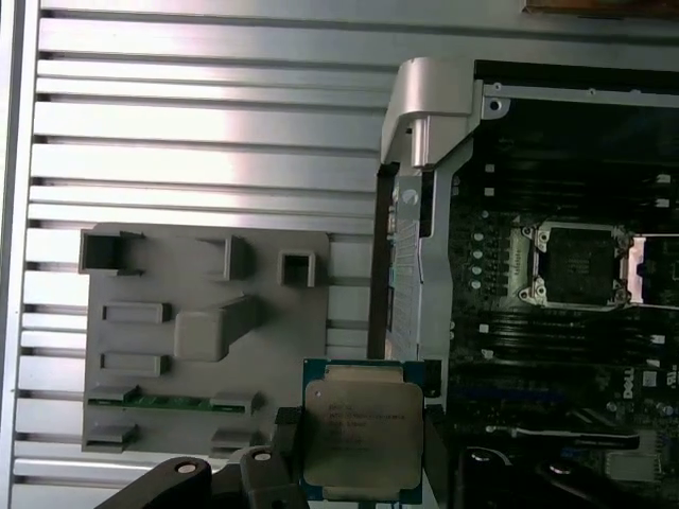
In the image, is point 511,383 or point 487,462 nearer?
point 487,462

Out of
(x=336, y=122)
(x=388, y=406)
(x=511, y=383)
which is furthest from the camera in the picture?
(x=336, y=122)

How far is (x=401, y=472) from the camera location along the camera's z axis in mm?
149

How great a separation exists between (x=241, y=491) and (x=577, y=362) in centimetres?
35.2

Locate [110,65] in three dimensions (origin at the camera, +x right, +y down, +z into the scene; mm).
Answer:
(-215, -184, 395)

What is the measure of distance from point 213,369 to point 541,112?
327 millimetres

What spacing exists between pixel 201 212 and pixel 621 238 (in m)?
0.375

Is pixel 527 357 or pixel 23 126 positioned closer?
pixel 527 357

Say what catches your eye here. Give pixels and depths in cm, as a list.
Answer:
- socket (578, 266): 36.4 cm
- cpu (361, 429): 15.0 cm

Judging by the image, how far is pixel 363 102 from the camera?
39.2 cm

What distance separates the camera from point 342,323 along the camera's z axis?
0.389m

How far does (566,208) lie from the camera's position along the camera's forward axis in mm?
364

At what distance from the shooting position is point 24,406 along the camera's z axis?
1.276 ft

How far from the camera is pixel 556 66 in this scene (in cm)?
21.8

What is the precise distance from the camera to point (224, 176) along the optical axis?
0.392m

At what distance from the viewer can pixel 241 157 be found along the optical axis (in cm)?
39.2

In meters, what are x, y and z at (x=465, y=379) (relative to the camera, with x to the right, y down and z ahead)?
(0.111, 0.105, 0.365)

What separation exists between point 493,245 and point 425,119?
178 mm
